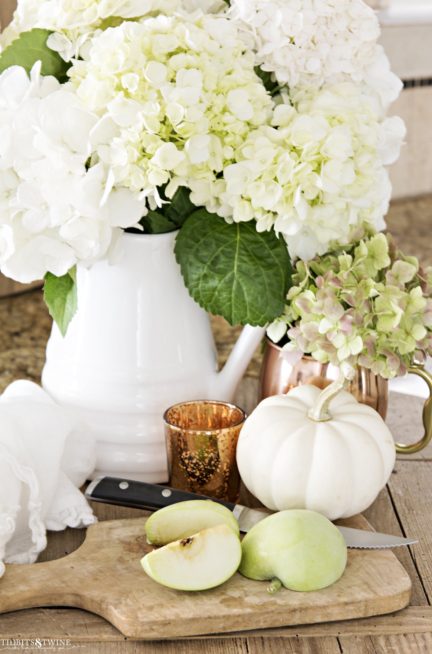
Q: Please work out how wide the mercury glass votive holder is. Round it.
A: Approximately 2in
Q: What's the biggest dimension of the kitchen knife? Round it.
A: Approximately 9in
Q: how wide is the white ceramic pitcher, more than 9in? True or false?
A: False
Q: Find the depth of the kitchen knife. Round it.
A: Approximately 29in
